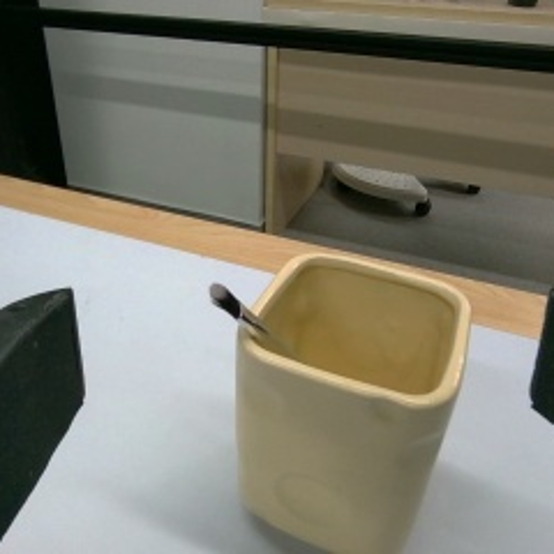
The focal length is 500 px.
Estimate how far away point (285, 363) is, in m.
0.175
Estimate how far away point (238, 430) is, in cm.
21.0
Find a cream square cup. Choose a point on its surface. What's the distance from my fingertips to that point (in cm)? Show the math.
Where the fingertips would meet: at (301, 305), depth ≈ 11.2 cm
Cream square cup: at (342, 407), depth ≈ 17.0 cm
Ahead = object depth - fingertip depth = 17.0 - 11.2 = 5.8 cm
Right of the fingertips ≈ 1.8 cm
Down from the fingertips ≈ 3.8 cm
Total distance = √(ahead² + right² + down²) = √(5.8² + 1.8² + 3.8²) = 7.2 cm
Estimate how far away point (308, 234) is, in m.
1.741
